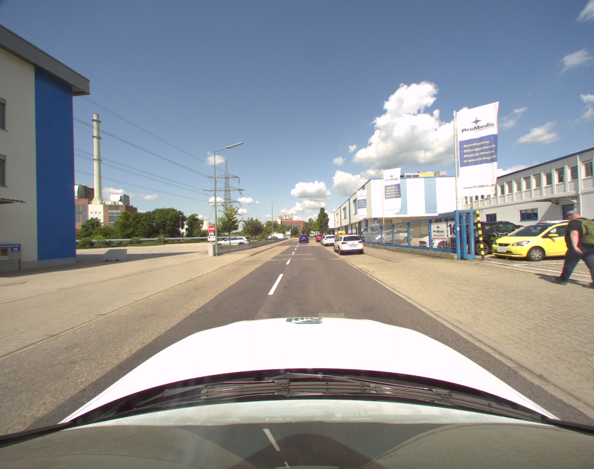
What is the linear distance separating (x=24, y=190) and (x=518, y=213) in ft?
143

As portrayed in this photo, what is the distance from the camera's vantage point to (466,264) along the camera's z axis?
8.35 metres

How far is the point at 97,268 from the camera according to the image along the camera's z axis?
40.0 ft

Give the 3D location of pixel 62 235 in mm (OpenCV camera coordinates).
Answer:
(-15518, 176, 14476)

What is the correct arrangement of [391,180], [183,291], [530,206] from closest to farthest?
[183,291] → [391,180] → [530,206]

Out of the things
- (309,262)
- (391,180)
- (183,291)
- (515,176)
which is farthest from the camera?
(515,176)

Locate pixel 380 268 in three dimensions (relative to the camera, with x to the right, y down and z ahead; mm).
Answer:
(3421, 1521, 9586)

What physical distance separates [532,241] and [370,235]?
46.9ft

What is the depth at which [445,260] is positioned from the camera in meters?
9.66

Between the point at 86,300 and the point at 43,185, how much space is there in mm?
13192

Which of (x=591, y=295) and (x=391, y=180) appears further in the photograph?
(x=391, y=180)

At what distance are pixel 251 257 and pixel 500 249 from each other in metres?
14.4

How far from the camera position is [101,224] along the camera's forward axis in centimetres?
7674

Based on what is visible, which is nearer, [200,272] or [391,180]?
[200,272]

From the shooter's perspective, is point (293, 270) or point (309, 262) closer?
point (293, 270)

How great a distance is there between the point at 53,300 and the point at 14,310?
76 centimetres

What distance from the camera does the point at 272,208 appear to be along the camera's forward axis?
46.3 meters

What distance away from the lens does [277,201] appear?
46265 mm

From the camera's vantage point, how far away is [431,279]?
684 centimetres

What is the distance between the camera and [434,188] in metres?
37.5

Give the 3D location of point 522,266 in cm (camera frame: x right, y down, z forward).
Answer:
(763, 113, 767)

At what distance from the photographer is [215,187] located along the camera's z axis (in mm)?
17948

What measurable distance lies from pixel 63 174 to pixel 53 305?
1420 centimetres
